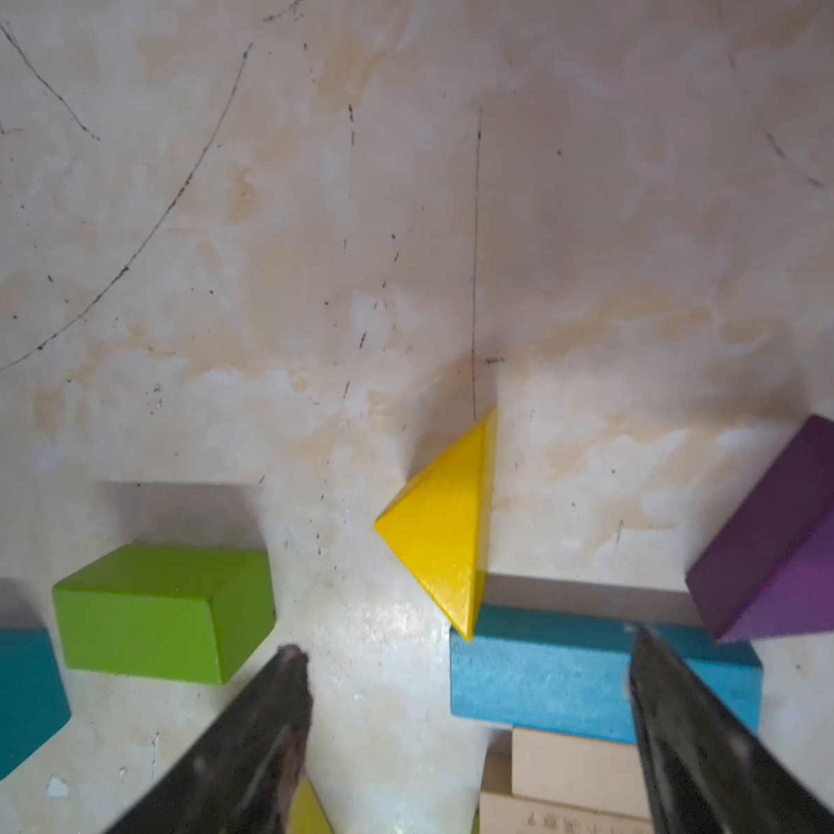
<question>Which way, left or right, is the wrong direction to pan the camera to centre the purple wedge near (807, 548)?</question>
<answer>Left.</answer>
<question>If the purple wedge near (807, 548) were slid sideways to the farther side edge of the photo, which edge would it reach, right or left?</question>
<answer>Left.</answer>
